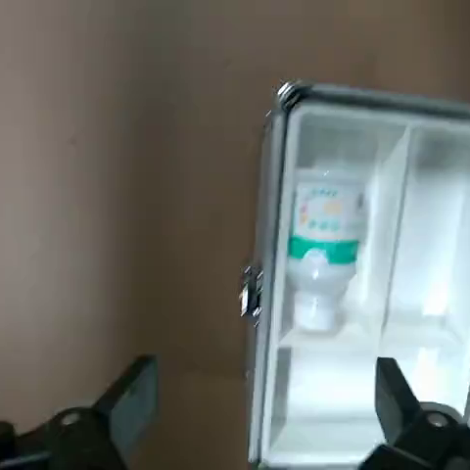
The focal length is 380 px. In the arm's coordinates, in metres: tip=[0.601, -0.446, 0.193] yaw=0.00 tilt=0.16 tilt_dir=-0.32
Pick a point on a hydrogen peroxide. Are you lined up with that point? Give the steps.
Hydrogen peroxide: pixel (323, 246)
Spot straight below the gripper: (258, 305)
Gap right in the picture ≈ 0.038 m
Gap up in the picture ≈ 0.035 m
Picture right, in the arm's axes = (cos(yaw), sin(yaw)) = (cos(0.00), sin(0.00)) = (1.000, 0.000)
Picture up, in the arm's axes = (-sin(yaw), cos(yaw)) = (0.000, 1.000)
Move = gap right × picture right + gap up × picture up = 0.038 × (1.000, 0.000) + 0.035 × (0.000, 1.000) = (0.038, 0.035) m
Target = tip + move = (0.601, -0.446) + (0.038, 0.035) = (0.639, -0.411) m
Distance to move = √(0.038² + 0.035²) = 0.052 m
Lined up (within 0.02 m)? 0.052 ≥ 0.02, so no
